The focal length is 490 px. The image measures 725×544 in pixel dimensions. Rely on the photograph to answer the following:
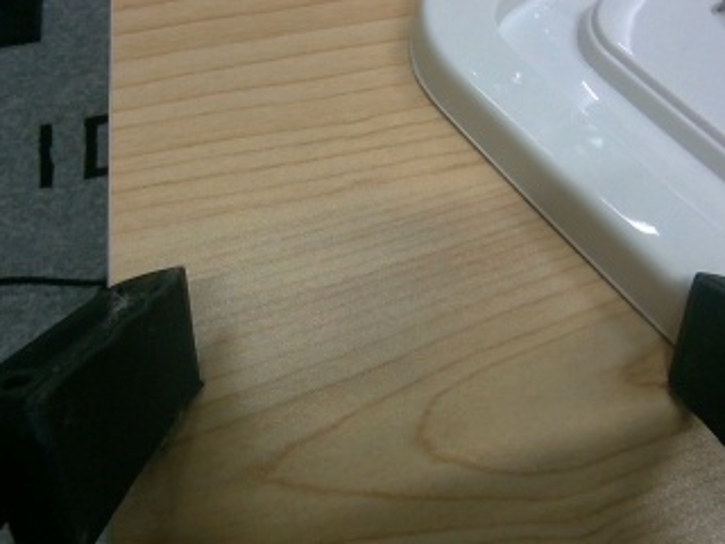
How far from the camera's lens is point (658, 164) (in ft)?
0.37

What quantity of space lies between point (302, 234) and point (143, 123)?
5.4 cm

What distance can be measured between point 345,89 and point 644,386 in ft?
0.33

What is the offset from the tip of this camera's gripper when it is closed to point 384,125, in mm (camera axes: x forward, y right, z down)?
(12, -10, -45)

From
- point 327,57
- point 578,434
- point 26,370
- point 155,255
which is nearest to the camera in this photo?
point 26,370

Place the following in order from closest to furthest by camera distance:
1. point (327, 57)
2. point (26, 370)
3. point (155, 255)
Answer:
1. point (26, 370)
2. point (155, 255)
3. point (327, 57)

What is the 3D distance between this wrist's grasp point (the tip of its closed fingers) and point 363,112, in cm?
5.3

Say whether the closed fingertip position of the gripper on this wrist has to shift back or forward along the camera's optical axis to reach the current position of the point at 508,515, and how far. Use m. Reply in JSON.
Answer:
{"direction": "back", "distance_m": 0.026}

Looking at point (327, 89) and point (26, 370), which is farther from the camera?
point (327, 89)

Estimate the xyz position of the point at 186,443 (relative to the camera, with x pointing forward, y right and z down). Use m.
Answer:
(0.095, -0.033, 0.032)

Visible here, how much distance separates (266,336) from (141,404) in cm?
3.4

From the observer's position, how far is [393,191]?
4.57 inches

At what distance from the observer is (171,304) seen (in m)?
0.08

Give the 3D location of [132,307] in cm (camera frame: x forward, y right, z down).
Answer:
(7.2, -3.3, 0.5)

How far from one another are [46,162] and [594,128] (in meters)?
0.97

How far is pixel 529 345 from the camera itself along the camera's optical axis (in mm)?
99

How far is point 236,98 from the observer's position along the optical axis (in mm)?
130

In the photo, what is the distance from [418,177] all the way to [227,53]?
0.07m

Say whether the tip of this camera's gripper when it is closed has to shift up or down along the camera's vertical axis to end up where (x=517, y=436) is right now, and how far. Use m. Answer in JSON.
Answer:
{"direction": "down", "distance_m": 0.024}

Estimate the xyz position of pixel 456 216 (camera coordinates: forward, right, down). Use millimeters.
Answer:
(113, 22, -13)

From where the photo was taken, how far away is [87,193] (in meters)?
0.82

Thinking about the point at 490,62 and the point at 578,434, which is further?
the point at 490,62

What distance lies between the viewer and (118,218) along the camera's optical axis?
4.58 inches

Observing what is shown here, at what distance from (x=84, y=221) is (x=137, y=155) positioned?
78.4 cm

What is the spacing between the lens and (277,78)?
133 mm

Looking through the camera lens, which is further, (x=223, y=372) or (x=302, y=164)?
(x=302, y=164)

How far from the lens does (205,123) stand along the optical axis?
0.13 metres
